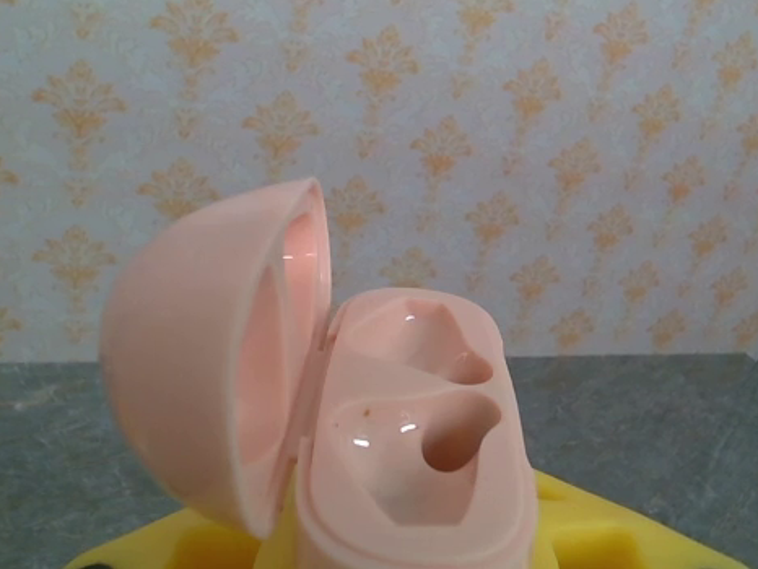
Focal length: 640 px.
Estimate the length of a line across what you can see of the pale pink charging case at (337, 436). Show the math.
Actual span ≈ 3.8 cm
Edge pixels: (236, 525), (481, 311)
Apparent span = sqrt((481 - 236)^2 + (525 - 311)^2) = 325 px
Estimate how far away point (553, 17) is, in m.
0.535
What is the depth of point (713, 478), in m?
0.589
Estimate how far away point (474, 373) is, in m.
0.075
